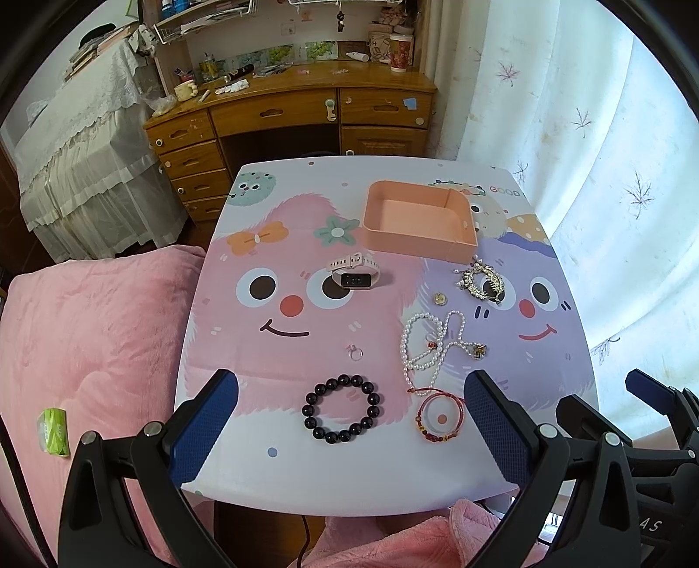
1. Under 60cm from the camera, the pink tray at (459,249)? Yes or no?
yes
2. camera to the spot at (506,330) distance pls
34.9cm
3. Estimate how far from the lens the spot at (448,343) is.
34.4cm
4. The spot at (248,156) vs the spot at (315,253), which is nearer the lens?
the spot at (315,253)
